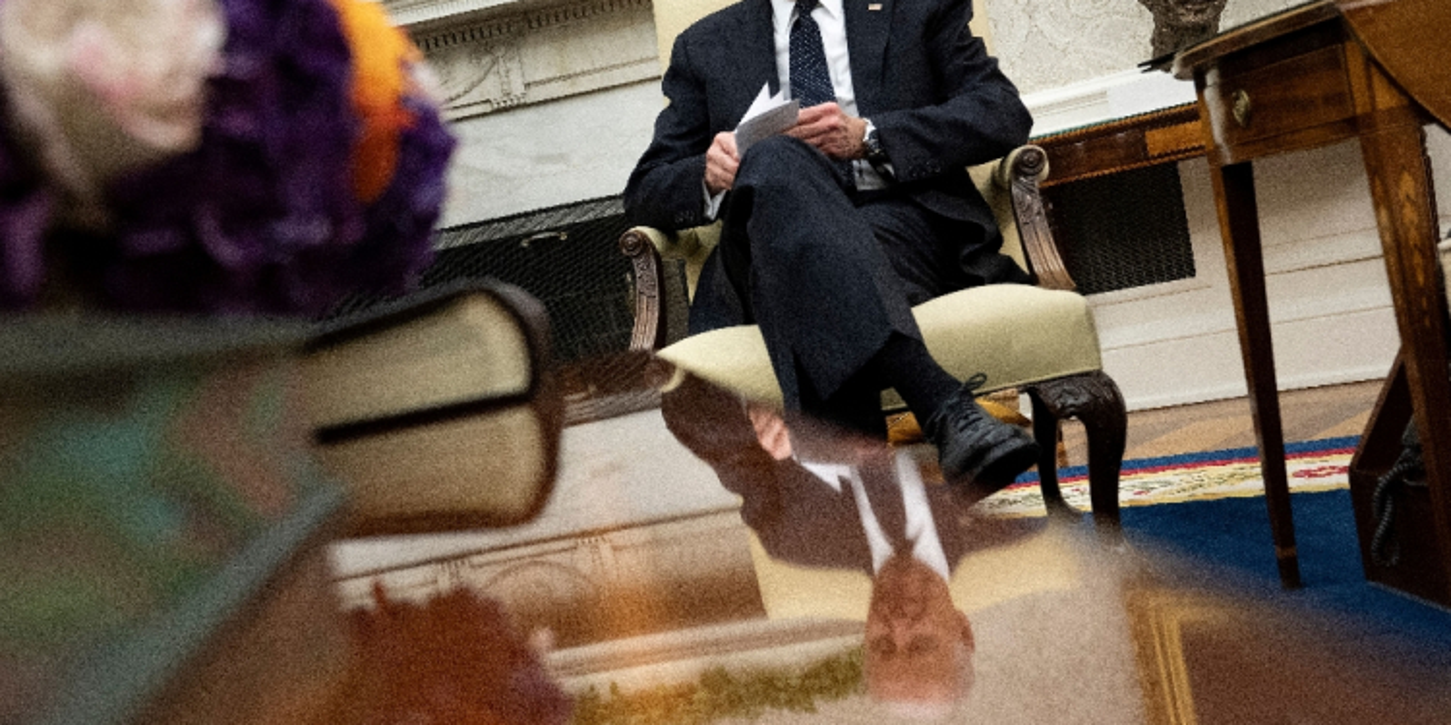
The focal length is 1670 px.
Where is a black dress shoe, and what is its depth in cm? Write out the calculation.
Position in the image: (977, 443)
Opposite edges: (941, 406), (1014, 478)
Span in the image = sqrt((1014 - 941)^2 + (478 - 406)^2) = 103 px
Physical span ≈ 13.5 cm
Distance = focal length * physical span / span in the image = 1670 * 13.5 / 103 = 218.9 cm
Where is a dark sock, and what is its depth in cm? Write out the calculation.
Position in the image: (914, 376)
Opposite edges: (883, 347), (941, 403)
Span in the image = sqrt((941 - 883)^2 + (403 - 347)^2) = 81 px
Physical span ≈ 12.1 cm
Distance = focal length * physical span / span in the image = 1670 * 12.1 / 81 = 249.5 cm
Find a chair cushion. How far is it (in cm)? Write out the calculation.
Position in the image: (950, 335)
Opposite edges: (664, 358), (1094, 327)
Span in the image = sqrt((1094 - 664)^2 + (358 - 327)^2) = 431 px
Physical span ≈ 69.2 cm
Distance = focal length * physical span / span in the image = 1670 * 69.2 / 431 = 268.1 cm
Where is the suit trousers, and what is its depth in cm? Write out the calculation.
Position in the image: (827, 275)
Opposite edges: (738, 171), (885, 383)
Span in the image = sqrt((885 - 738)^2 + (383 - 171)^2) = 258 px
Physical span ≈ 41.3 cm
Distance = focal length * physical span / span in the image = 1670 * 41.3 / 258 = 267.3 cm
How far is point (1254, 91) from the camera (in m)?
2.401
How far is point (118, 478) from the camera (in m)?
1.058
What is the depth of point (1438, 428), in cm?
221.3
